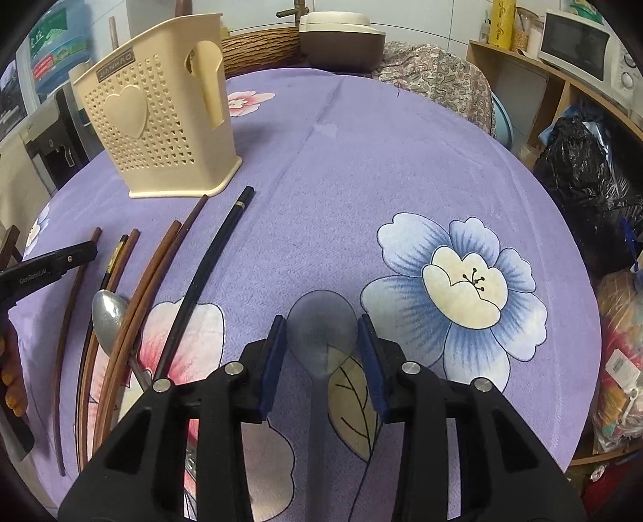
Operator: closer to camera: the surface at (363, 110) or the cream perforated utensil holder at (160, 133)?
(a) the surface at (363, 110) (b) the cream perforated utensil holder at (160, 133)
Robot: b
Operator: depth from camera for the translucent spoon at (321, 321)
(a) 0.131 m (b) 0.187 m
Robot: a
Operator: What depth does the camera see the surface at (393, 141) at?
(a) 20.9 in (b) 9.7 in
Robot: b
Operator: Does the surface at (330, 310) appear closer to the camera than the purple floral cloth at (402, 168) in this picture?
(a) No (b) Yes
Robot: b
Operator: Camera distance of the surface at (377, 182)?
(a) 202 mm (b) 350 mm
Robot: a
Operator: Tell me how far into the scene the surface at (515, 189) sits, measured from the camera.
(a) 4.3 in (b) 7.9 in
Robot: b
